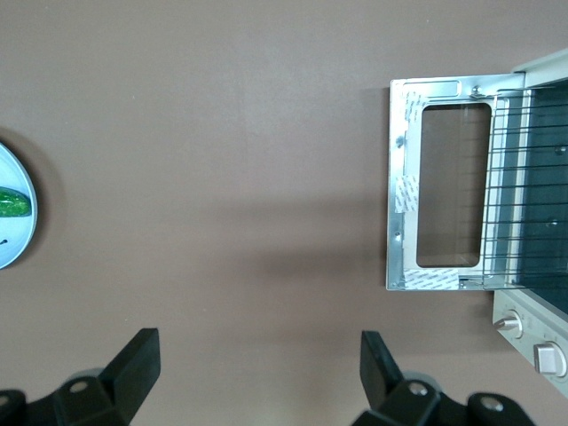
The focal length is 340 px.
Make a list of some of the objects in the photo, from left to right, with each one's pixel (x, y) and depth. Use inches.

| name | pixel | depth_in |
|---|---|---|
| green vegetable | [13, 203] | 19.4 |
| light blue plate | [16, 233] | 20.5 |
| silver toaster oven | [478, 164] | 19.2 |

